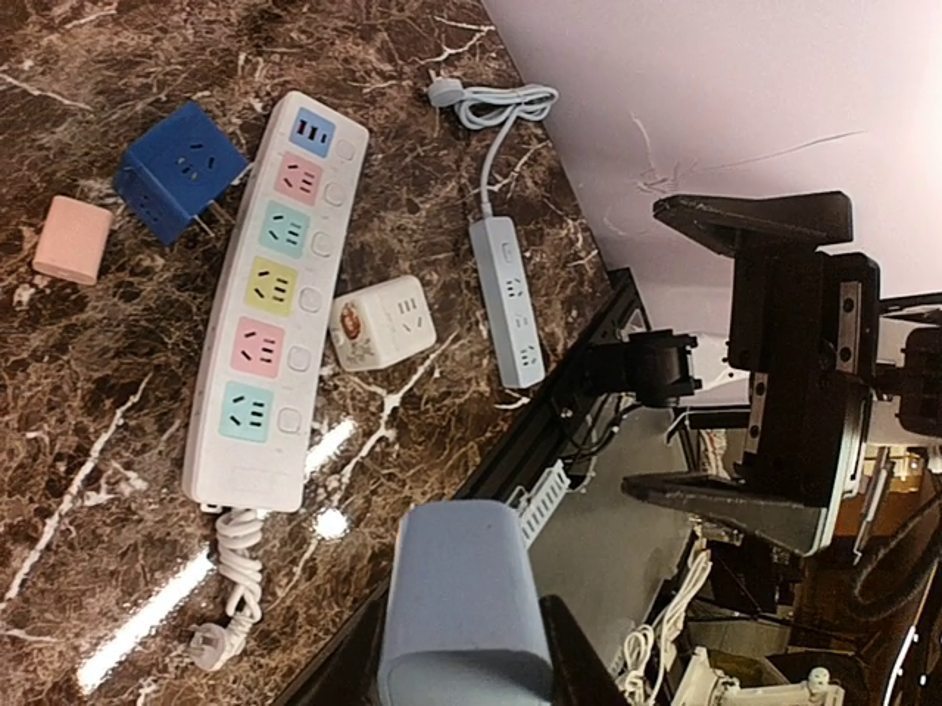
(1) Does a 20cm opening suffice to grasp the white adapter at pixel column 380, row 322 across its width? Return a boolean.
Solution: True
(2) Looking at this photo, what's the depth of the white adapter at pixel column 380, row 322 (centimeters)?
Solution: 34.4cm.
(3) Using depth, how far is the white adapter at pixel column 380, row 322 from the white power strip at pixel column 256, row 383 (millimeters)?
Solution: 94mm.
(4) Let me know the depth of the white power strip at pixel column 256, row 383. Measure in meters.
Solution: 0.305m.
